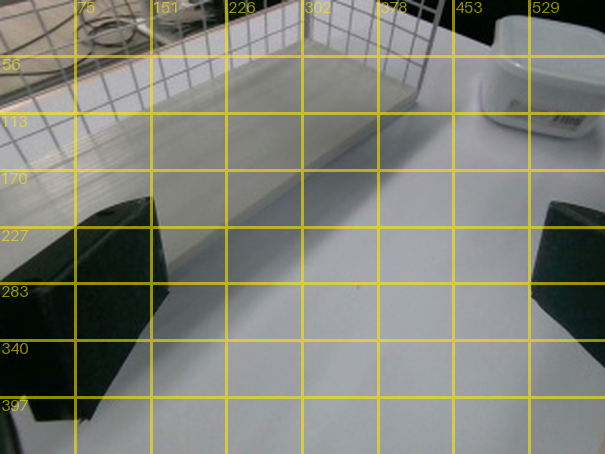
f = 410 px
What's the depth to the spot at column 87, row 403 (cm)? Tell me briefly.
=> About 7.0 centimetres from the camera.
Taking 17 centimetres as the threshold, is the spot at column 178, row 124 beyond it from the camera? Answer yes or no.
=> yes
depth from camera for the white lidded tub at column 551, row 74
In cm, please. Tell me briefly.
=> It's roughly 34.1 centimetres from the lens.
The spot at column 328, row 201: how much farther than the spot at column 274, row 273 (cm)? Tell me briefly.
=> About 4.4 centimetres further away.
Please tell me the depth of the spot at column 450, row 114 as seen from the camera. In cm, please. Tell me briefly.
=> Depth: 40.6 centimetres.
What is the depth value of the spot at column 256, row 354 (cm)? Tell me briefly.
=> I'd estimate 23.8 centimetres.
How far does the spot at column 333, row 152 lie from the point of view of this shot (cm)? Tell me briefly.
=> Somewhere near 34.1 centimetres.
